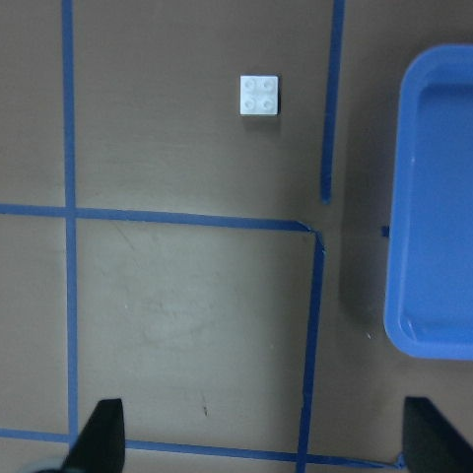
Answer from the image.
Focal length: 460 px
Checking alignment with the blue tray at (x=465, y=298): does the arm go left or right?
right
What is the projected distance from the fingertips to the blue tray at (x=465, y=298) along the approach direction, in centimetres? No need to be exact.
22 centimetres
